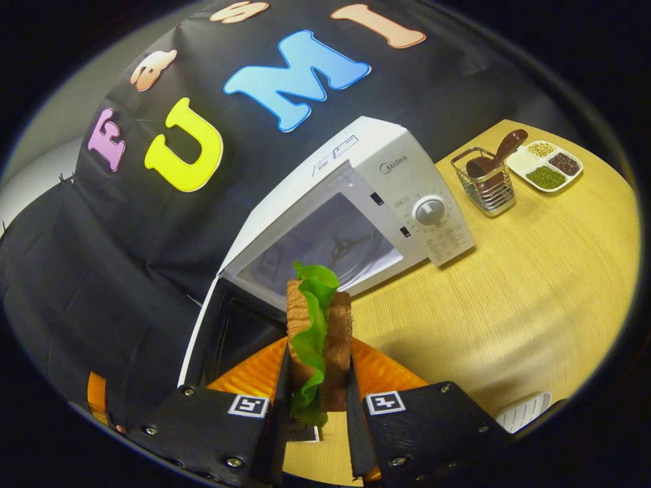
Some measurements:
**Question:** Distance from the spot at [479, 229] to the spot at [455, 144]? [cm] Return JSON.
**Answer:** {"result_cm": 36.6}

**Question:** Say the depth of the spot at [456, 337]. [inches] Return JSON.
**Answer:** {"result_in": 8.9}

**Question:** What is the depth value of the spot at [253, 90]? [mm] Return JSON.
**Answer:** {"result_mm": 427}

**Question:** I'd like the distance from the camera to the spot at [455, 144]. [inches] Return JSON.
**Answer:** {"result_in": 19.2}

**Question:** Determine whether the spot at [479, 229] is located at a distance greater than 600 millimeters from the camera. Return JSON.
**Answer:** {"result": false}

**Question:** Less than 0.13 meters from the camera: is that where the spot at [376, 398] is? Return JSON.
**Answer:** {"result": true}

